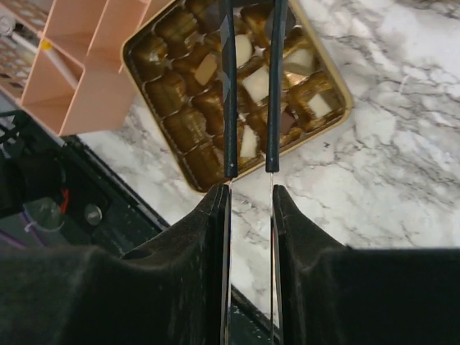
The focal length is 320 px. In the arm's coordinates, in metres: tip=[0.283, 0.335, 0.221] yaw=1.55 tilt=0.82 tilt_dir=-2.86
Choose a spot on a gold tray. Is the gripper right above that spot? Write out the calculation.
Gold tray: at (172, 57)
Where the gripper would land: (320, 149)
Error right in the image: about -0.139 m
Error up in the image: about 0.098 m
Image right, in the arm's axes = (cos(yaw), sin(yaw)) = (cos(1.55), sin(1.55)) = (0.021, 1.000)
Image up, in the arm's axes = (-sin(yaw), cos(yaw)) = (-1.000, 0.021)
Move = error right * image right + error up * image up = -0.139 * (0.021, 1.000) + 0.098 * (-1.000, 0.021) = (-0.101, -0.137) m
New position = tip + move = (0.283, 0.335) + (-0.101, -0.137) = (0.182, 0.198) m
Distance to move = sqrt((-0.101)^2 + (-0.137)^2) = 0.170 m
Lined up (within 0.02 m)? 0.170 >= 0.02, so no
